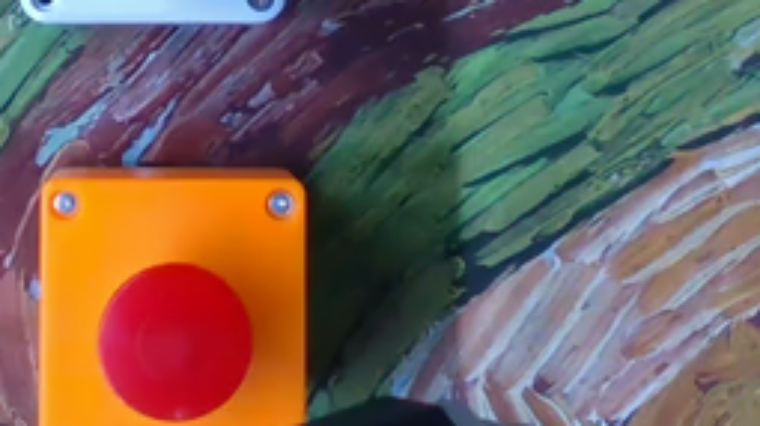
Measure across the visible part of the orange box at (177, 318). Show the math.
Real span ≈ 7.2 cm
Edge pixels: (40, 318), (305, 318)
Span in the image = 305 - 40 = 265 px
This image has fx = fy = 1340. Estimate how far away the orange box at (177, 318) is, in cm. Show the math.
Depth = focal length · real span / span in the image = 1340 · 7.2 / 265 = 36.4 cm
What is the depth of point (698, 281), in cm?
42.9
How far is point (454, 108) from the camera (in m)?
0.428
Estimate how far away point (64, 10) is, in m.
0.362
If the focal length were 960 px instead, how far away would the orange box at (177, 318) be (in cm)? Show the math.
Depth = focal length · real span / span in the image = 960 · 7.2 / 265 = 26.1 cm
